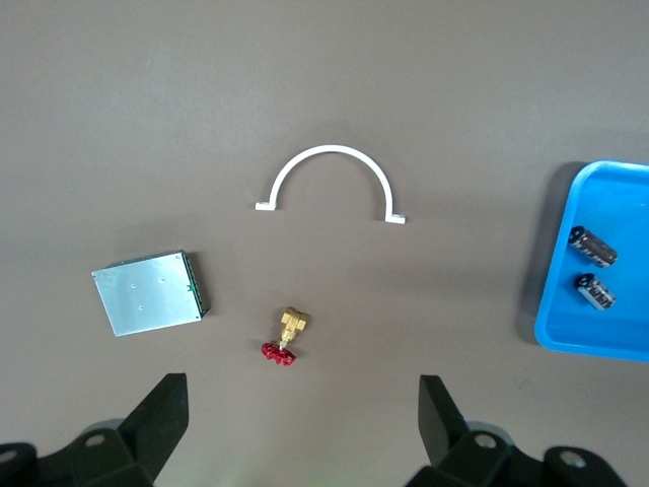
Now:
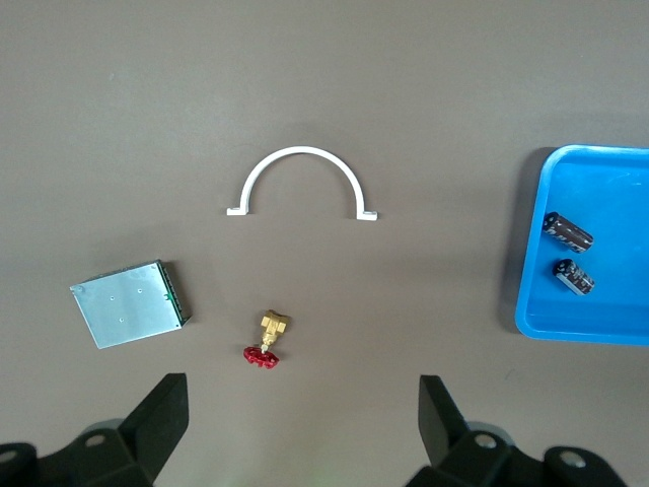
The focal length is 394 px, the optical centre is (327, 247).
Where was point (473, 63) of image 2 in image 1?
[510, 73]
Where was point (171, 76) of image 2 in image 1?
[209, 67]
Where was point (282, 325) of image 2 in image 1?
[302, 322]
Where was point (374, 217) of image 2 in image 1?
[402, 220]
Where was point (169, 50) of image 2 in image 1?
[209, 40]
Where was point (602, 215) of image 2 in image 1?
[628, 232]
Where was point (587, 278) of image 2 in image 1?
[609, 293]
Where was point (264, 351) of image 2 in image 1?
[282, 348]
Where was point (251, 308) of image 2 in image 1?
[272, 304]
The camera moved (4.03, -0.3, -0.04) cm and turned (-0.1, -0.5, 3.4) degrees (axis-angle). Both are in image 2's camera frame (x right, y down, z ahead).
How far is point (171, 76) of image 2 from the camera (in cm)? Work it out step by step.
Same point in image 1: (209, 67)
Lens distortion: small
Without the rotation = (209, 67) rotated by (0.1, 0.5, -3.4) degrees = (202, 74)
Shift in x = 202 - 171 = 31 px
Pixels from centre = 202 - 327 = -125 px
Depth = (focal length × move right - pixels from centre × move ahead) / shift = (394 × 4.03 - (-125) × (-0.04)) / 31 = (1587.82 - 5) / 31 = 1582.82 / 31 = 51.1 cm
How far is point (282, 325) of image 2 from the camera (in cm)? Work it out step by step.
Same point in image 1: (302, 322)
Lens distortion: small
Without the rotation = (302, 322) rotated by (0.1, 0.5, -3.4) degrees = (310, 323)
Shift in x = 310 - 282 = 28 px
Pixels from centre = 310 - 327 = -17 px
Depth = (focal length × move right - pixels from centre × move ahead) / shift = (394 × 4.03 - (-17) × (-0.04)) / 28 = (1587.82 - 0.68) / 28 = 1587.14 / 28 = 56.7 cm
